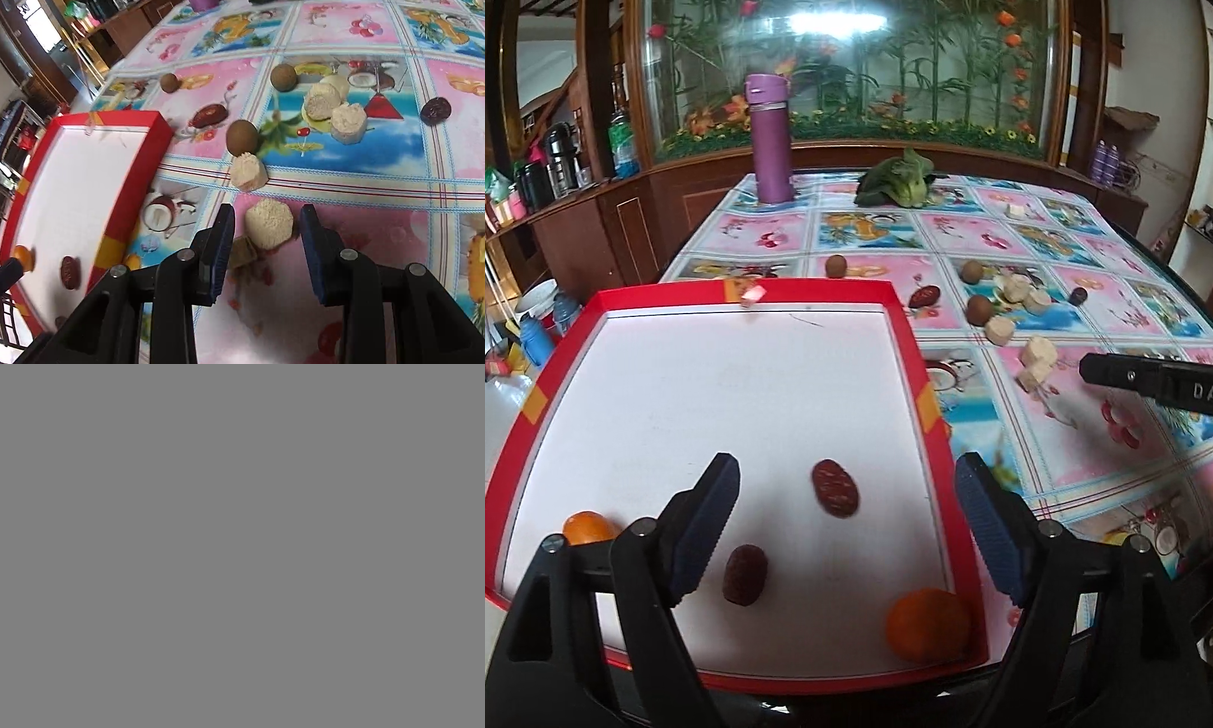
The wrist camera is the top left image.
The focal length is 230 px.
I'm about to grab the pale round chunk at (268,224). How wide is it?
Close to 26 millimeters.
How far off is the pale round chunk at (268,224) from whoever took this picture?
Its depth is about 118 millimeters.
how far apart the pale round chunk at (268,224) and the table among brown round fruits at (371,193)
About 63 millimeters.
